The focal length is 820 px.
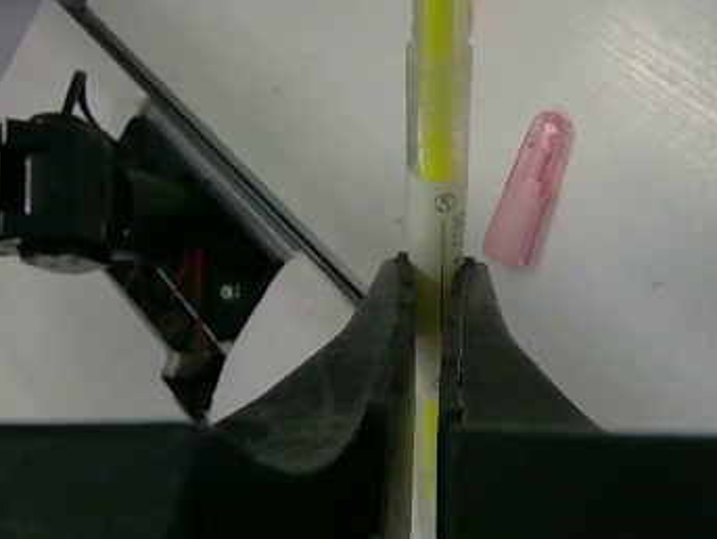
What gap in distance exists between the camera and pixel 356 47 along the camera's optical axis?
0.523 metres

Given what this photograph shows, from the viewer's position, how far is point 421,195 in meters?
0.131

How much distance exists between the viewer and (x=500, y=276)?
1.461 ft

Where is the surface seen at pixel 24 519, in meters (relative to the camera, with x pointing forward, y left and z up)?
(0.035, 0.013, -0.010)

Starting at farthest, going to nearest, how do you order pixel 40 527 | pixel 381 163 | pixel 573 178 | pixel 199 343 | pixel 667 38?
pixel 199 343
pixel 381 163
pixel 573 178
pixel 667 38
pixel 40 527

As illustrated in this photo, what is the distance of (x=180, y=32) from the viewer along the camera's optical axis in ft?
2.095

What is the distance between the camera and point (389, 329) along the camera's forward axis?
0.109 metres

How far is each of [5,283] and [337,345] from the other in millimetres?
716

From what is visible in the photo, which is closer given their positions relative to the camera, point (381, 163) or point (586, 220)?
point (586, 220)

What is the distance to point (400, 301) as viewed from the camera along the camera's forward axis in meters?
0.121

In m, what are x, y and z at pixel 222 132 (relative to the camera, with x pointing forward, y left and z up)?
(0.598, 0.096, 0.099)

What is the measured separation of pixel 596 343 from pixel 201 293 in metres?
0.289

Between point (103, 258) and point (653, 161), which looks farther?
point (103, 258)

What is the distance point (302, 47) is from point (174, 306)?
20.6cm

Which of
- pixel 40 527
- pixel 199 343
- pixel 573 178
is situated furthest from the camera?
pixel 199 343

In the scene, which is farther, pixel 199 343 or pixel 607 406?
pixel 199 343

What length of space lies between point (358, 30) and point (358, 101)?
1.89 inches

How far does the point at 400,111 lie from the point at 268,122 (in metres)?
0.113

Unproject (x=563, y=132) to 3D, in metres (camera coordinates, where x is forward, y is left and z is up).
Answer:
(0.422, -0.108, 0.072)

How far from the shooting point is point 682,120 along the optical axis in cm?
38.4

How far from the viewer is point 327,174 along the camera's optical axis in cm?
53.1

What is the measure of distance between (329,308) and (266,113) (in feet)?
0.491

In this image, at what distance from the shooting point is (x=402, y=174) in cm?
49.3
